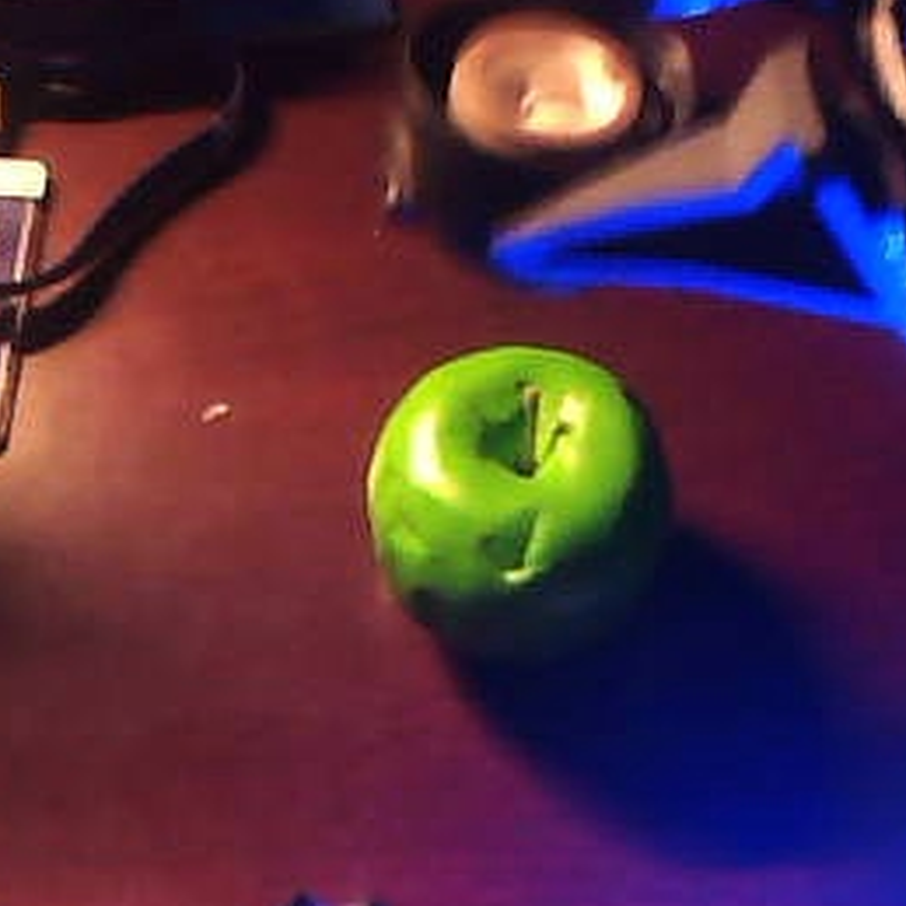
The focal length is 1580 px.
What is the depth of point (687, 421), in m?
0.49
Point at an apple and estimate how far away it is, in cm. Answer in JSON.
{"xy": [519, 491], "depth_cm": 39.5}
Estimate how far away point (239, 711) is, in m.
0.43
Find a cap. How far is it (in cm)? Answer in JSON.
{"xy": [536, 92], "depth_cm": 32.8}
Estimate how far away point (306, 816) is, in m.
0.42
